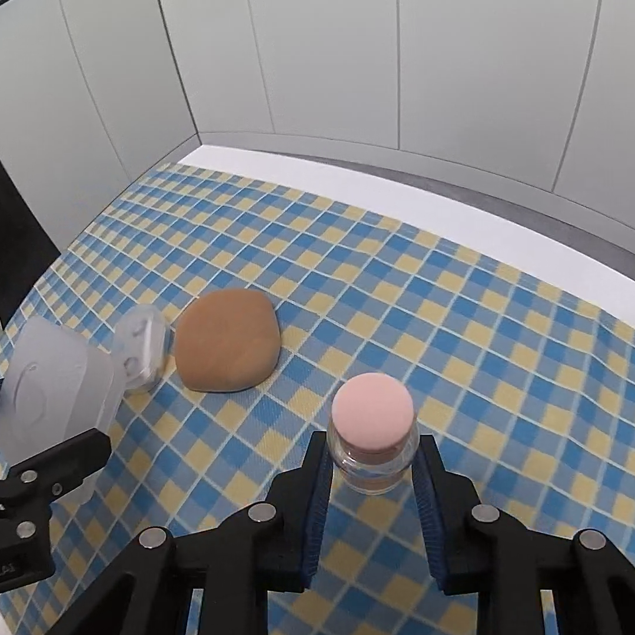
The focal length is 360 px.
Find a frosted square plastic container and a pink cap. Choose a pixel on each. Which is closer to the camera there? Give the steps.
Frosted square plastic container: at (63, 387), depth ≈ 11.1 cm
Pink cap: at (373, 411), depth ≈ 9.0 cm
Compare the depths: 9.0 < 11.1
Answer: pink cap
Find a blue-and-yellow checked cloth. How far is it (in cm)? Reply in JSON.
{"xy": [573, 422], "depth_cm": 16.6}
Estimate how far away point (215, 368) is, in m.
0.175
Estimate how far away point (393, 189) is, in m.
0.268
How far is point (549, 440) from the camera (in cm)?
16.2
